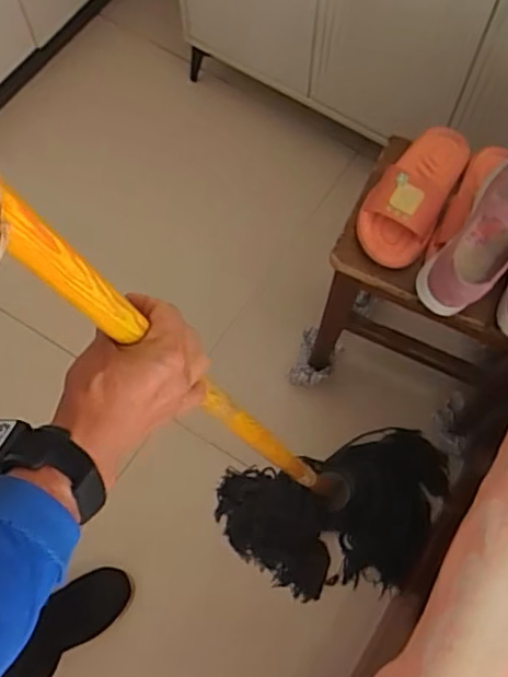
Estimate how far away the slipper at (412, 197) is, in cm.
92.5
